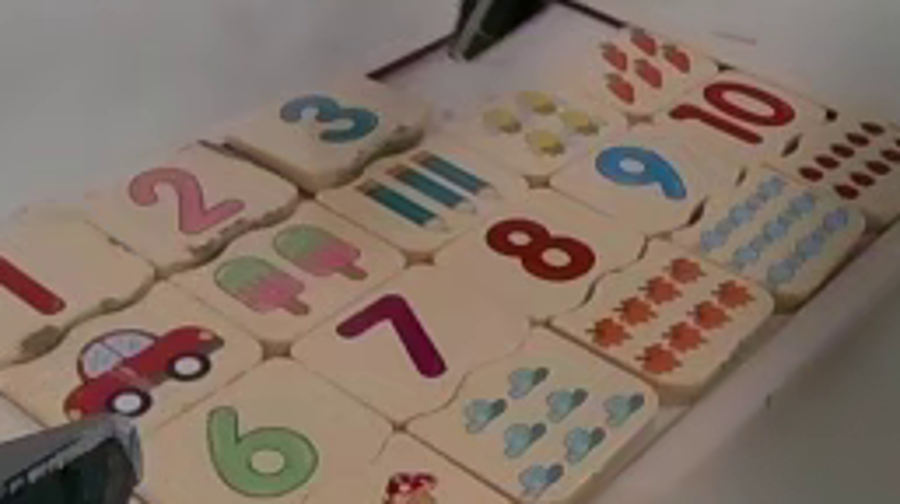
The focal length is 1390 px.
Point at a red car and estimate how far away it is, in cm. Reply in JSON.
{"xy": [120, 369], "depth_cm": 22.5}
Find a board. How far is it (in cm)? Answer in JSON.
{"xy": [418, 376], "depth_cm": 22.9}
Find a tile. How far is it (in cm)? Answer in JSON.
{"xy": [43, 271], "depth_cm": 24.2}
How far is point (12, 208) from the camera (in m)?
0.263
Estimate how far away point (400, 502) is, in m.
0.207
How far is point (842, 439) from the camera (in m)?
0.231
